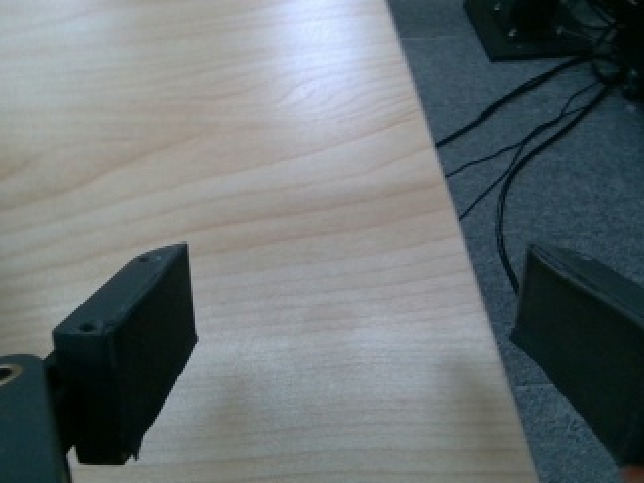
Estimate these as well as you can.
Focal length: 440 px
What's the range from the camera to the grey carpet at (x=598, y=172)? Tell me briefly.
The camera sees the grey carpet at (x=598, y=172) at a depth of 99.8 cm.
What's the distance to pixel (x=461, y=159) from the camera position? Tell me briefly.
The depth of pixel (x=461, y=159) is 102.3 cm.
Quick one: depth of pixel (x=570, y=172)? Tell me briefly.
The depth of pixel (x=570, y=172) is 99.9 cm.
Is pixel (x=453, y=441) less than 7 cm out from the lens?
no
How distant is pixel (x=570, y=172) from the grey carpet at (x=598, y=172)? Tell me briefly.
The vector from the grey carpet at (x=598, y=172) to pixel (x=570, y=172) has a length of 6.4 cm.
